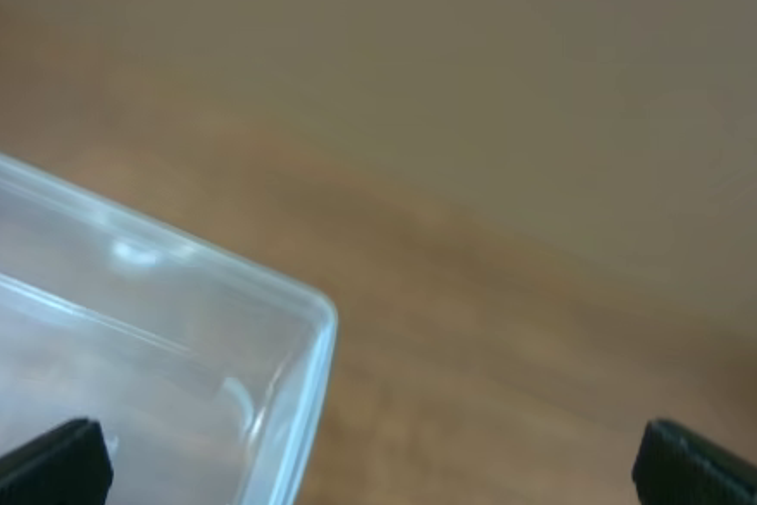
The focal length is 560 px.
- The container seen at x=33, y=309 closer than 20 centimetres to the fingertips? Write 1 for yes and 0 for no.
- 0
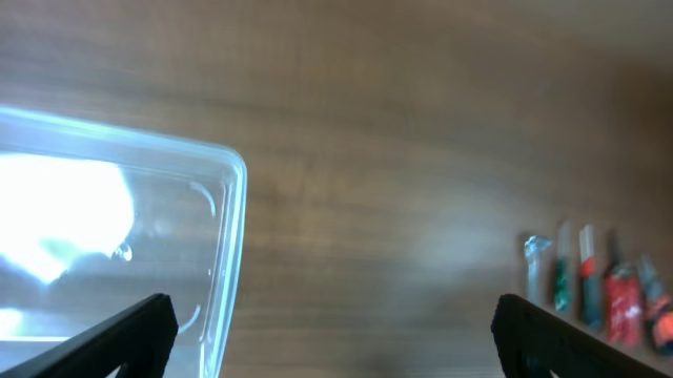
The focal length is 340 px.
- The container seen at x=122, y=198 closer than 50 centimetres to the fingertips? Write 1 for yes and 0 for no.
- 1
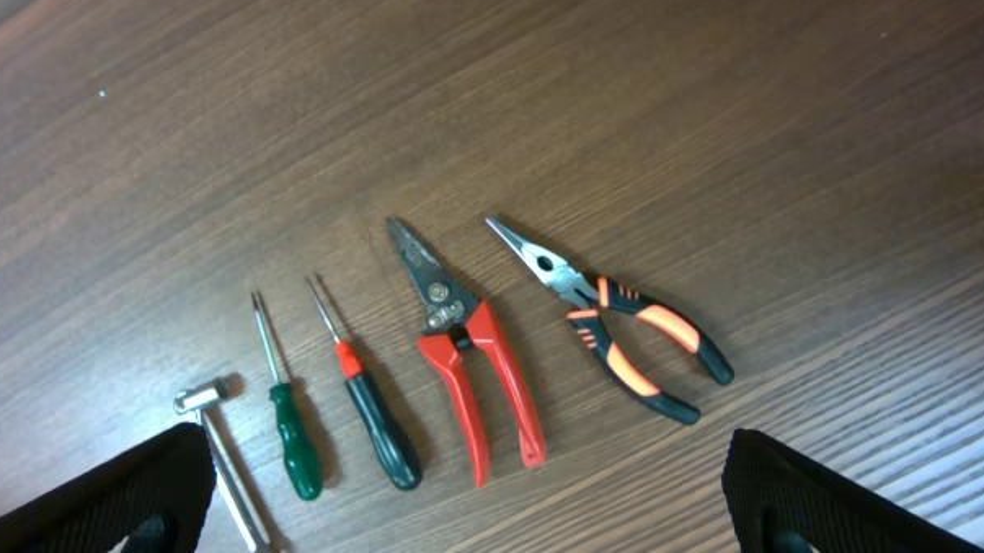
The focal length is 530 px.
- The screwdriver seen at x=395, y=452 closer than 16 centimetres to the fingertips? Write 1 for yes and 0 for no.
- 0
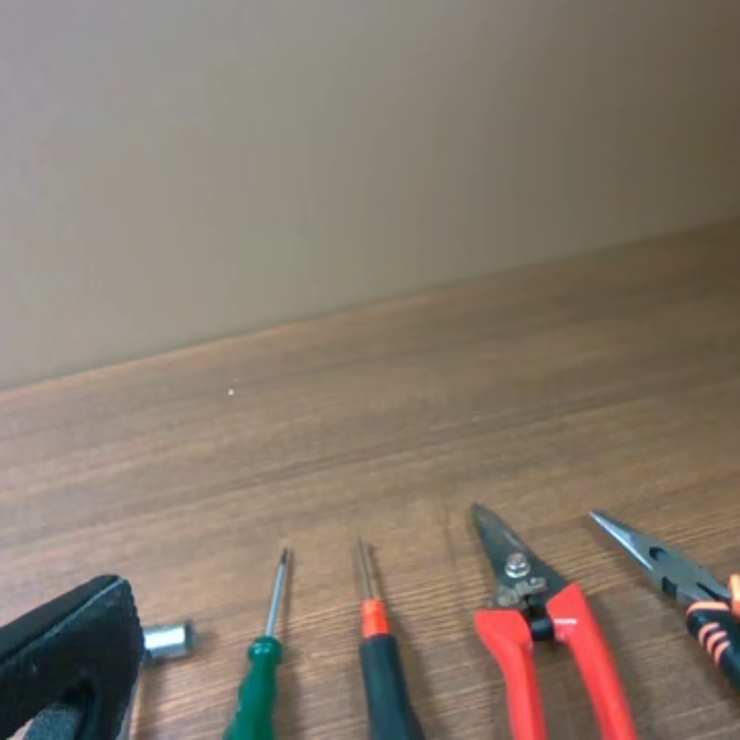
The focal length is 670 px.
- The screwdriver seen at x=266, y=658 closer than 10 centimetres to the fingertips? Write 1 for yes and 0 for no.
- 0
